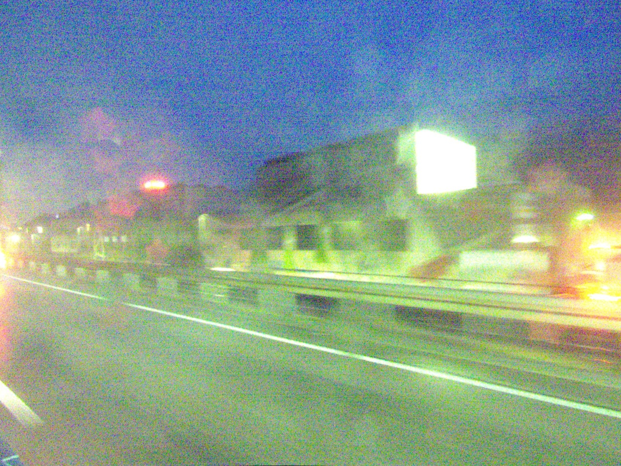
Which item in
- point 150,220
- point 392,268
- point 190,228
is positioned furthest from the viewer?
point 150,220

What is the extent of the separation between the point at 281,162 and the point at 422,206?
60.1ft

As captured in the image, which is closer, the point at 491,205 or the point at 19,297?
the point at 19,297

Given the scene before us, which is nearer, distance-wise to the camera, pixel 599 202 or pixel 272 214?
pixel 599 202

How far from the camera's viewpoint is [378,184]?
110 feet

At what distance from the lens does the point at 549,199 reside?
33.3 m

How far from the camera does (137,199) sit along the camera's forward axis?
237ft

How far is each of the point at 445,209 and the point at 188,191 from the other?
40678 mm

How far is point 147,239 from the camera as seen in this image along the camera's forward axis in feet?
217

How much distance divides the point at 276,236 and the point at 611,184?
28646 millimetres

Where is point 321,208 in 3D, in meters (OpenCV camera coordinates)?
(1.01, -2.30, 38.19)

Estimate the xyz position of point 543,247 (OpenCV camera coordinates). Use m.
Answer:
(17.99, 1.11, 31.26)

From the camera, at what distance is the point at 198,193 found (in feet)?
194

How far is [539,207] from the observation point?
30.9 m

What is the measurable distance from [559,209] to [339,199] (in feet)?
62.5

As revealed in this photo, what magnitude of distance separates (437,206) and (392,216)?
3933mm

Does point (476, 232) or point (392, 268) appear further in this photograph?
point (392, 268)

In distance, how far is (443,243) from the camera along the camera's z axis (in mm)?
29810

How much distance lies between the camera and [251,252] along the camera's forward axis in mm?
46125

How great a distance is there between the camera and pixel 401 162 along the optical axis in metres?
32.1

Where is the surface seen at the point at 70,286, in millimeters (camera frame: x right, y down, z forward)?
(-8173, 1750, 12693)

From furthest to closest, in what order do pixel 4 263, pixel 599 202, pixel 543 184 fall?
pixel 543 184
pixel 599 202
pixel 4 263

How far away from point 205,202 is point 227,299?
136 feet
